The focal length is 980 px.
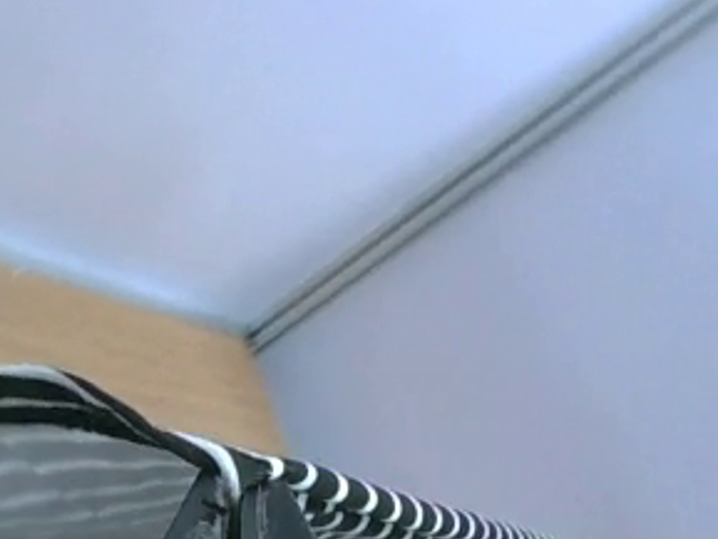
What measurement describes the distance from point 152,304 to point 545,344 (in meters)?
0.41

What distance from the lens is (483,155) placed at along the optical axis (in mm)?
1071

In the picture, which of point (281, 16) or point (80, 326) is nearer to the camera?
point (281, 16)

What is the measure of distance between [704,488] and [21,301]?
0.63 m

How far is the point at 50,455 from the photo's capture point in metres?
0.19

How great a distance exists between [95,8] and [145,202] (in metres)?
0.24

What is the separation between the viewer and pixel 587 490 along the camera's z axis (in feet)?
3.06

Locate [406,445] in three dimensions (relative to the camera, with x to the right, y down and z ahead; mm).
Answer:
(50, 191, 1052)

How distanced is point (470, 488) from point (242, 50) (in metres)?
0.49

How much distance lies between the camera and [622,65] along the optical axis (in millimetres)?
1017

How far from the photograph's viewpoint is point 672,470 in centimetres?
89.7

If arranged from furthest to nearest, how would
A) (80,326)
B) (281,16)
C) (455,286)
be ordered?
(455,286)
(80,326)
(281,16)

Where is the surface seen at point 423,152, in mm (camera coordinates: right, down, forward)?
(65, -119, 1037)

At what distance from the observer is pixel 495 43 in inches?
37.05

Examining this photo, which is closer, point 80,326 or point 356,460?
point 80,326

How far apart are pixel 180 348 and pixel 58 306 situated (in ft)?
0.54

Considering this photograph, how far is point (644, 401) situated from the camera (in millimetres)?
927

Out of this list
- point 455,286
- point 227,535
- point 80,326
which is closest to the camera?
point 227,535

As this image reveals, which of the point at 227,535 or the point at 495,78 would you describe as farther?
the point at 495,78

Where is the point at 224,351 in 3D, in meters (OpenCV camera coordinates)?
(-0.152, 0.093, 1.091)

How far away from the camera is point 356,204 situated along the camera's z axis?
3.507ft

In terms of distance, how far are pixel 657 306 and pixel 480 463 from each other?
0.756 ft

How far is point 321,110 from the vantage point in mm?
925
